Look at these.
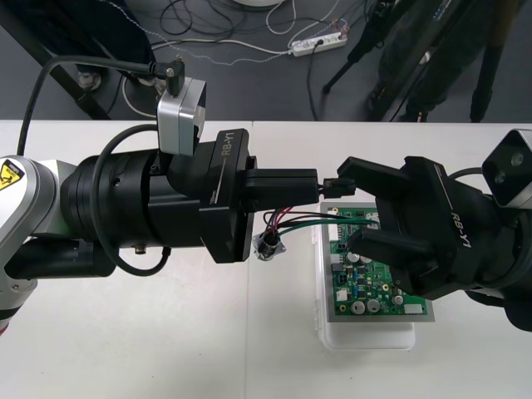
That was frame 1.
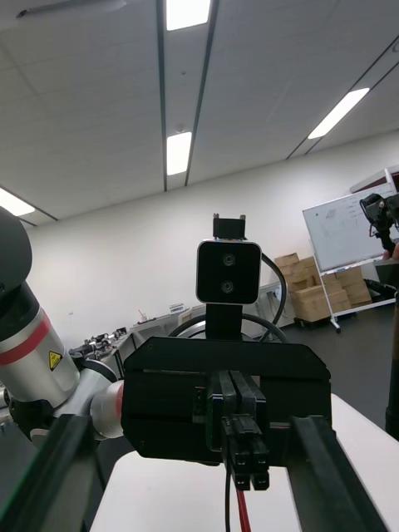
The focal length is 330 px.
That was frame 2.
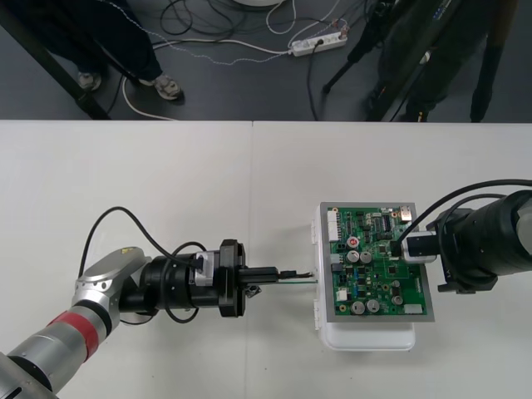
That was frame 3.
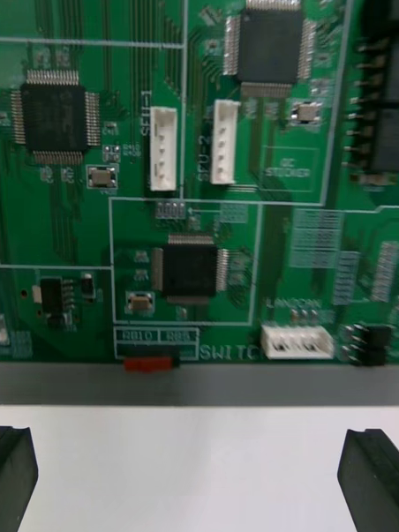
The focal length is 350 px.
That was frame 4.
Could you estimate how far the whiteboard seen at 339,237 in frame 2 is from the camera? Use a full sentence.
Seen from the camera, the whiteboard seen at 339,237 in frame 2 lies at a depth of 4.22 m.
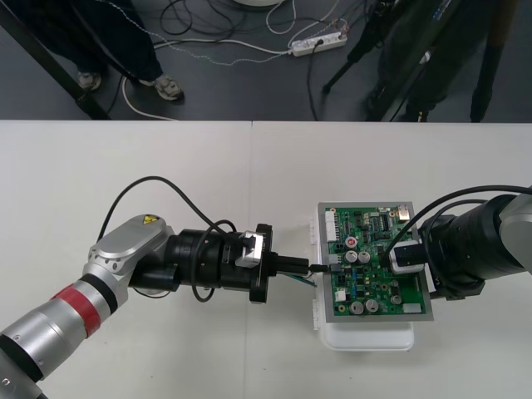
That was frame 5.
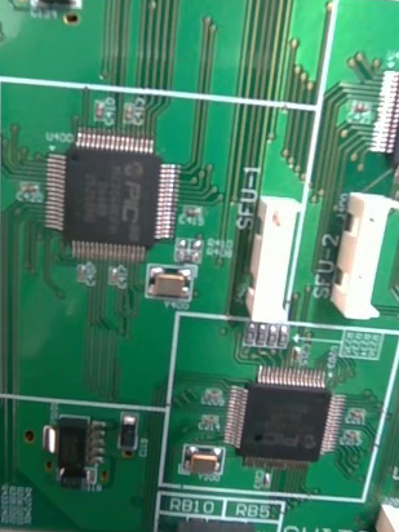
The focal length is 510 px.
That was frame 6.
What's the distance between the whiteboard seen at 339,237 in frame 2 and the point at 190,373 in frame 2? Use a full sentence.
As the crow flies, the whiteboard seen at 339,237 in frame 2 to the point at 190,373 in frame 2 is 4.47 m.
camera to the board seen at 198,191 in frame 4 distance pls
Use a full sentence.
The camera sees the board seen at 198,191 in frame 4 at a depth of 0.06 m.
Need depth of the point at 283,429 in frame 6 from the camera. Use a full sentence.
The point at 283,429 in frame 6 is at a depth of 0.06 m.
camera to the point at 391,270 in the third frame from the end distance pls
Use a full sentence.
Judging by eye, the point at 391,270 in the third frame from the end is 0.07 m from the camera.
